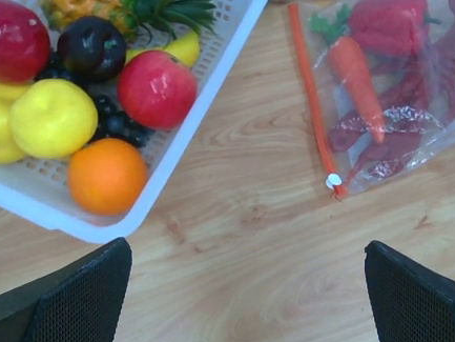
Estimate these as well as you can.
Input: Sharing only one half of the picture, left or right, which half would mostly leave out the orange zip strip?
a. left
b. right
Output: a
Input: Mirror this picture across its horizontal midline: is the orange carrot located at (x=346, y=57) now right or left of centre?
a. left
b. right
Output: b
